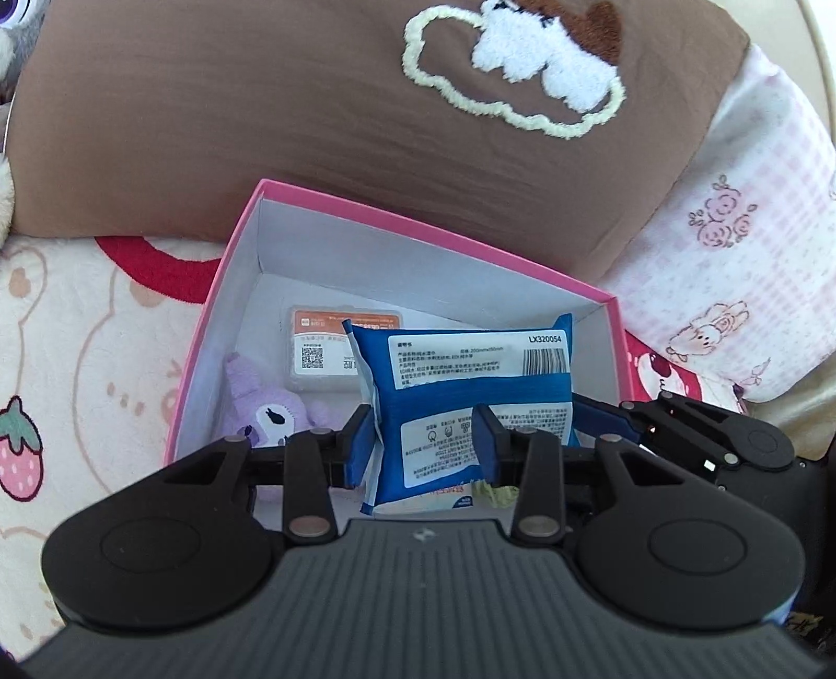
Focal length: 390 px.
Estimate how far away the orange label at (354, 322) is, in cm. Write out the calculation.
True size ≈ 7.9 cm
Endpoints: (294, 321), (399, 323)
Size in pixels = √((399 − 294)² + (323 − 321)²) = 105 px
Depth = focal length × true size / size in pixels = 390 × 7.9 / 105 = 29.3 cm
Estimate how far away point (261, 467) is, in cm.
8.8
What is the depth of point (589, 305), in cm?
30.9
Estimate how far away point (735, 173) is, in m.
0.266
